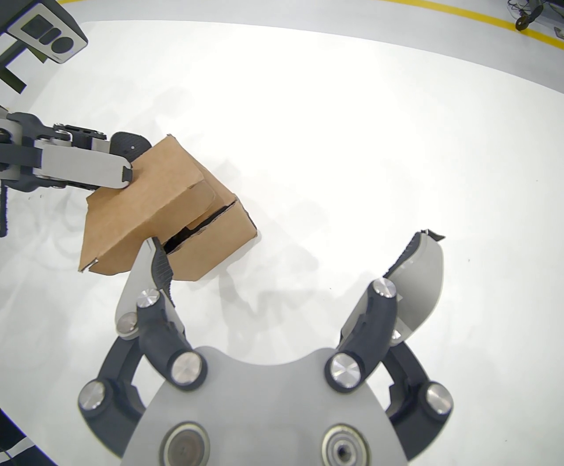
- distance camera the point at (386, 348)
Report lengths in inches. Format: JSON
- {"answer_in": 2.4}
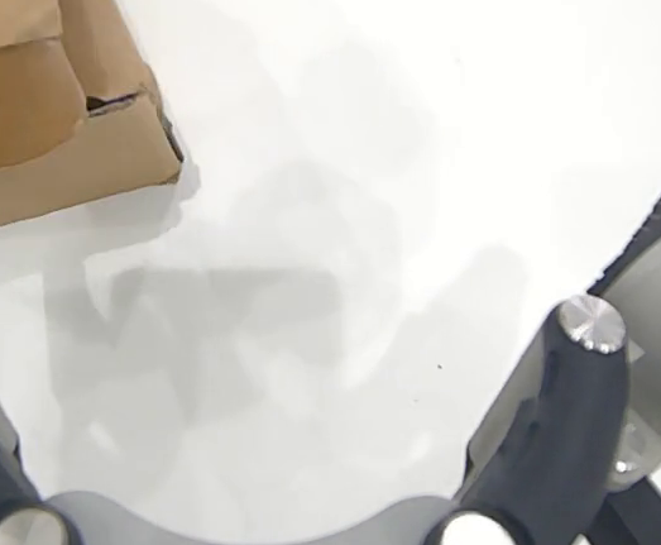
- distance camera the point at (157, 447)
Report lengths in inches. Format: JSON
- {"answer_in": 7.2}
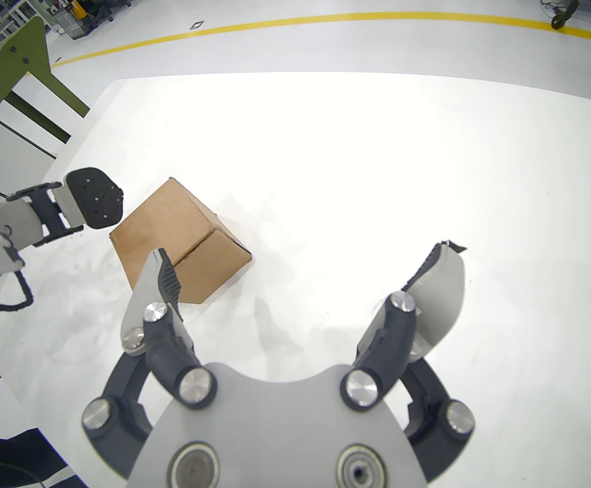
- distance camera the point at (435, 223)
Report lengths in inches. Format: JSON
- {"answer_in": 8.2}
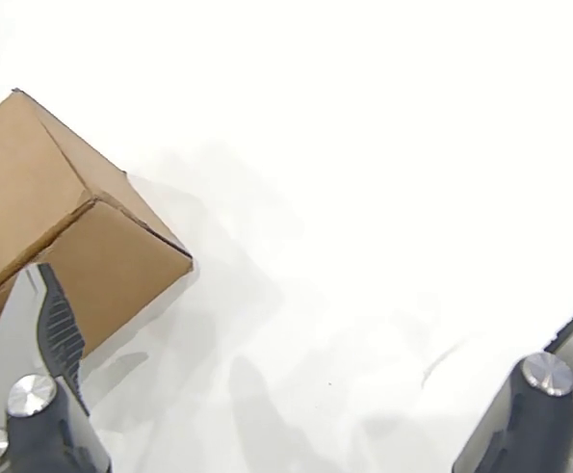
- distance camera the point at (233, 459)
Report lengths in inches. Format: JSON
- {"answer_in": 8.2}
